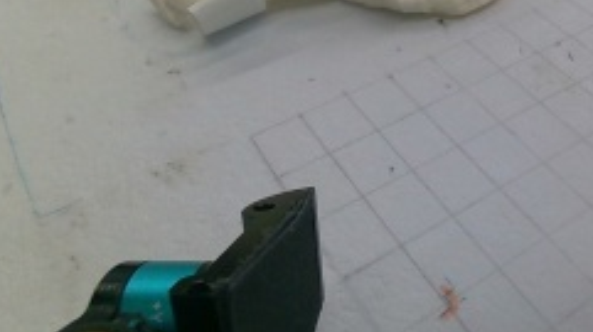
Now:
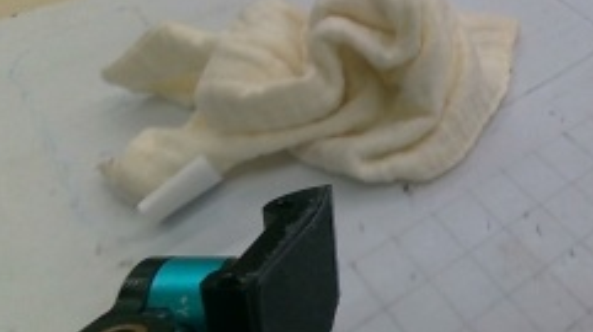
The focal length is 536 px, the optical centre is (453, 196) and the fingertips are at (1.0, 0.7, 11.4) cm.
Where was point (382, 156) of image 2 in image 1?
out of view
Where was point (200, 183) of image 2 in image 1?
[246, 1]
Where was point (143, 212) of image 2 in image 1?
[191, 22]
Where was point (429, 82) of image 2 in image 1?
out of view
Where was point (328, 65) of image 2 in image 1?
out of view
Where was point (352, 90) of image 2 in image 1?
out of view
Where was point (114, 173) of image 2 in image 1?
out of view
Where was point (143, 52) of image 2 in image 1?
out of view
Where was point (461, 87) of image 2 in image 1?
out of view
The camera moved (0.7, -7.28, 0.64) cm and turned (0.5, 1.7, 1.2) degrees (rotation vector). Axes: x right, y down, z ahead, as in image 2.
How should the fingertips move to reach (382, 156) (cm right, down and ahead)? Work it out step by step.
In image 1: out of view, so can't triangulate
Depth by eye ≈ 23.2 cm
Right of the camera = (x - centre x) * depth / focal length = (382 - 453) * 23.2 / 536 = -3.1 cm
Down from the camera = (y - centre y) * depth / focal length = (156 - 196) * 23.2 / 536 = -1.7 cm
Offset = (right, down, depth) - fingertips = (-3.1, -1.7, 23.2) - (1.0, 0.7, 11.4) = (-4.1, -2.4, 11.8) cm
Between the fingers? no
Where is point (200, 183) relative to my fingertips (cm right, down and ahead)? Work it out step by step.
In image 1: (246, 1)
Lens distortion: small
Without the rotation = (246, 1) rotated by (-0.5, -1.7, -1.2) degrees = (224, 9)
Shift in y = 9 - 183 = -174 px
Pixels from centre = 9 - 196 = -187 px
Depth = (focal length * move down - pixels from centre * move ahead) / shift = (536 * (-7.28) - (-187) * 0.64) / (-174) = (-3902.08 - (-119.68)) / (-174) = -3782.4 / (-174) = 21.7 cm
Right of the camera = (x - centre x) * depth / focal length = (200 - 453) * 21.7 / 536 = -10.2 cm
Down from the camera = (y - centre y) * depth / focal length = (183 - 196) * 21.7 / 536 = -0.5 cm
Offset = (right, down, depth) - fingertips = (-10.2, -0.5, 21.7) - (1.0, 0.7, 11.4) = (-11.2, -1.2, 10.3) cm
Between the fingers? no
